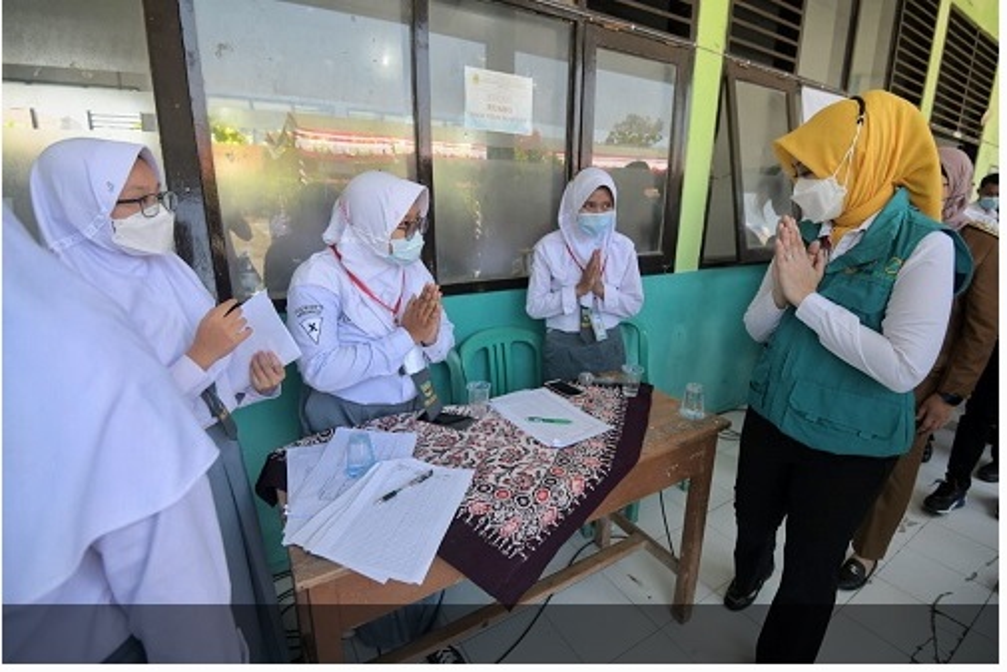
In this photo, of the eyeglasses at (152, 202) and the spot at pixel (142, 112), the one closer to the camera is the eyeglasses at (152, 202).
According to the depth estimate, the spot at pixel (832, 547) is 47.2 inches from the camera.
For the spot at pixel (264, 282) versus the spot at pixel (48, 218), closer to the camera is the spot at pixel (48, 218).
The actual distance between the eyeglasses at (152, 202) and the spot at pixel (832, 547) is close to 59.9 inches.
